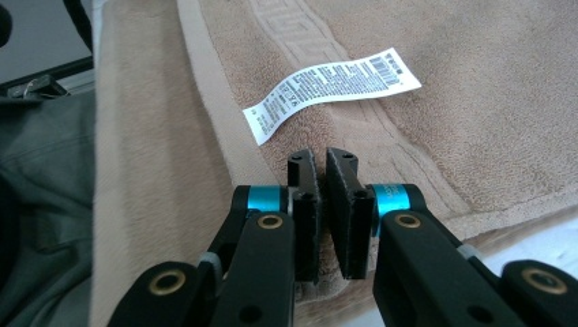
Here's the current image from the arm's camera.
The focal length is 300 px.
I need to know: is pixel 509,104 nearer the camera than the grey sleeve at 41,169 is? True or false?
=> true
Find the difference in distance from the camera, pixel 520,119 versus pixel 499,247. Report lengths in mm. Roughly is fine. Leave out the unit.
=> 44
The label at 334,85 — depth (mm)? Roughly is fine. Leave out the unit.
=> 185
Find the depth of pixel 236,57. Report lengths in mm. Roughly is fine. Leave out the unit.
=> 208
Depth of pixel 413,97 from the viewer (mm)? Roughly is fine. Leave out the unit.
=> 186
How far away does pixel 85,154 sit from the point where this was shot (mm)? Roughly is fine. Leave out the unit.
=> 331
